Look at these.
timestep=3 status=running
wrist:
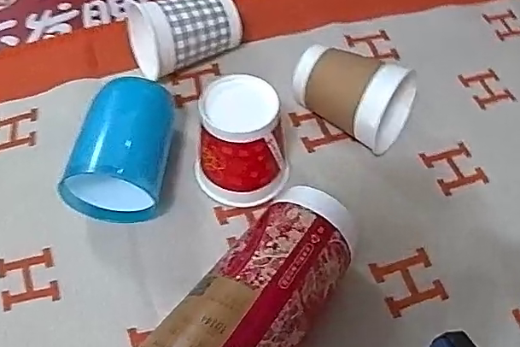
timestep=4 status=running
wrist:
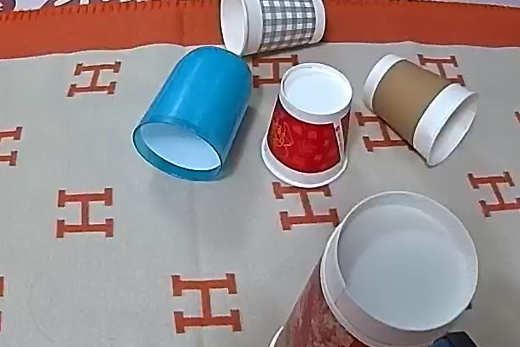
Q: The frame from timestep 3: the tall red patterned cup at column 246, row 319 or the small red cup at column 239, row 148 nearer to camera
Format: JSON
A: {"answer": "tall red patterned cup"}
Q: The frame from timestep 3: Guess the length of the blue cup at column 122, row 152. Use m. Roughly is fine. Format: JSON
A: {"answer_m": 0.12}
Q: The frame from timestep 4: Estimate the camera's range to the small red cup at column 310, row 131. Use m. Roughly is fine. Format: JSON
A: {"answer_m": 0.38}
